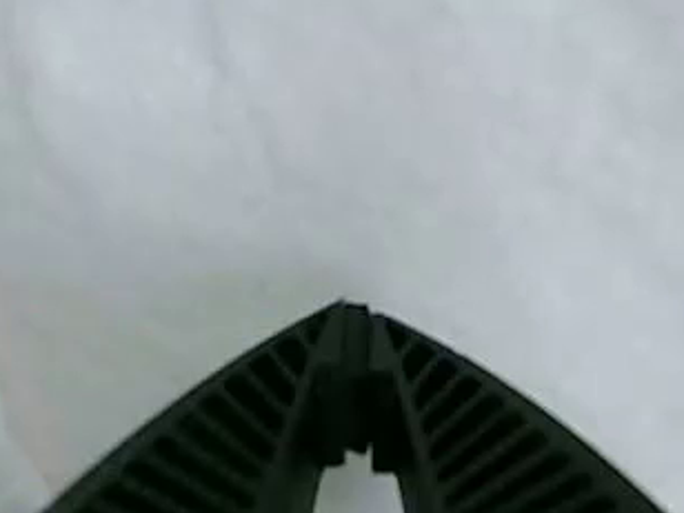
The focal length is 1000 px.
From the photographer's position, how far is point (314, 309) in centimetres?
13.4

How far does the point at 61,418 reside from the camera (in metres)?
0.141

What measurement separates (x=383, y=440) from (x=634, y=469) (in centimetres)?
4.0

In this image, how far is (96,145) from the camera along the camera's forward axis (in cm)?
13.3

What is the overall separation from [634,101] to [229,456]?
66mm

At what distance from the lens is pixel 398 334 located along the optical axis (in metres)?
0.122

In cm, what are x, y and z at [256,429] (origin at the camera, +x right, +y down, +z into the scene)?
(-0.9, 1.8, 10.5)

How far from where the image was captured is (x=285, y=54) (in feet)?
0.421

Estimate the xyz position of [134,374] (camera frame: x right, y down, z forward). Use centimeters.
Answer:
(-2.8, 1.6, 13.9)

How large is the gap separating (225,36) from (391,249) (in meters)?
0.035

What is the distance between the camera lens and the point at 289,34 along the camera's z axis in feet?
0.420

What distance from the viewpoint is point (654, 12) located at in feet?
0.399

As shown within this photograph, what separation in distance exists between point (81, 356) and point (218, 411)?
38mm

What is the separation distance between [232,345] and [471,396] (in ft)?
0.129

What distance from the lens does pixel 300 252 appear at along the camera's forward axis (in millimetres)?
133

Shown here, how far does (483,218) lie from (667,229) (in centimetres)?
2.4

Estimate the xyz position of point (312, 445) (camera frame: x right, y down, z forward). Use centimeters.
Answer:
(-0.3, 2.1, 11.3)

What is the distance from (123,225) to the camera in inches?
5.31
